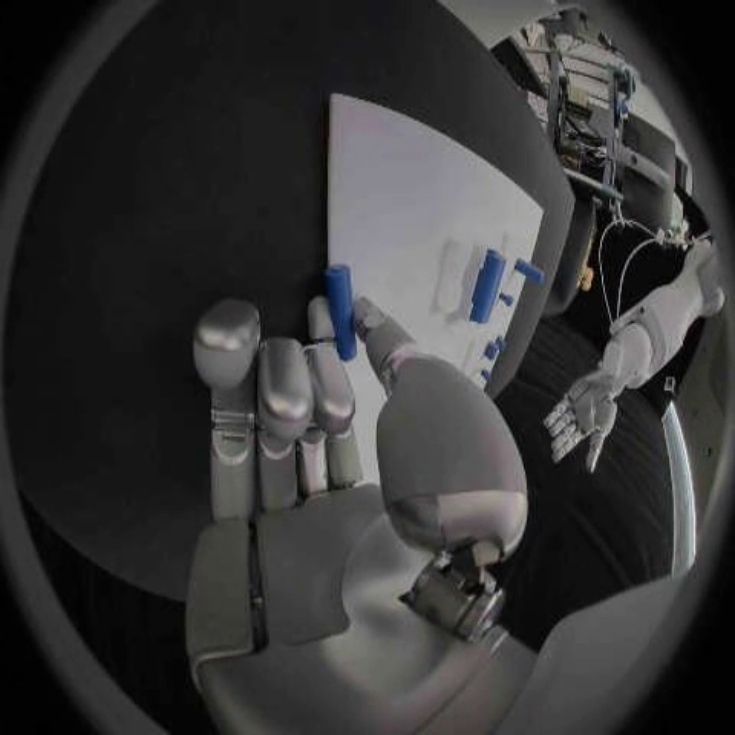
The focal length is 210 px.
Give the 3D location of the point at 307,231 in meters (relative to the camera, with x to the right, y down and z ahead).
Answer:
(-0.033, -0.065, 0.112)

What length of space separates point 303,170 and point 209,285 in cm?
7.4

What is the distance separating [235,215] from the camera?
3.38 inches

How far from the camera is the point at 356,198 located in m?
0.11

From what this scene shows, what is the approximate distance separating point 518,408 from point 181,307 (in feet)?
4.90

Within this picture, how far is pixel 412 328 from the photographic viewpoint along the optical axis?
0.19m

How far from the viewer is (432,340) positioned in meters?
0.22

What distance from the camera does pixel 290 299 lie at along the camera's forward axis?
0.13 meters

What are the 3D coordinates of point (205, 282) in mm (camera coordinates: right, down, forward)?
(-88, -38, 94)

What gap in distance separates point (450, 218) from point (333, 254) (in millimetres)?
113

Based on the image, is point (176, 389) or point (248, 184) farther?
point (176, 389)

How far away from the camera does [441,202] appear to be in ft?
0.47

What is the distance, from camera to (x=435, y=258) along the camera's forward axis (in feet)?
0.55

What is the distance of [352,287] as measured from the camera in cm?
14.2

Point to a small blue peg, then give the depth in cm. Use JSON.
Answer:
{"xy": [339, 311], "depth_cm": 13.0}

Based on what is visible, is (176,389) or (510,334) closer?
(176,389)

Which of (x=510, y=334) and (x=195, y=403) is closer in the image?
(x=195, y=403)

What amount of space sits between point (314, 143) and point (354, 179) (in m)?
0.03
